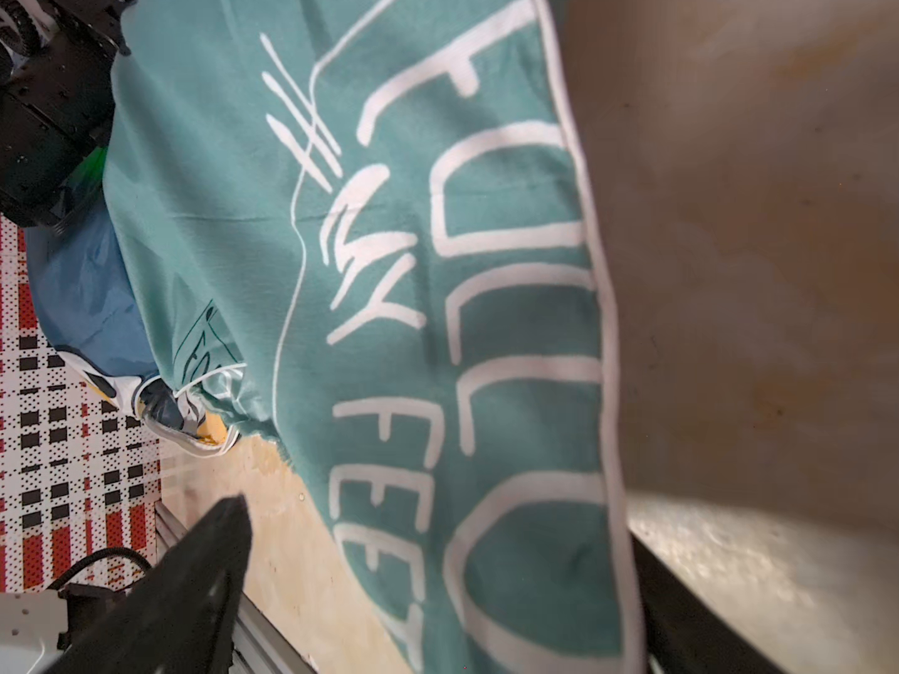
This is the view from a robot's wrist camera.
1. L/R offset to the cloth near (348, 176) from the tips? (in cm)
1.4 cm to the left
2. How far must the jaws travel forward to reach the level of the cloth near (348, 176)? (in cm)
approx. 5.3 cm
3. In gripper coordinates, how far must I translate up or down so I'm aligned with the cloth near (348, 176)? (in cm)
6.3 cm up
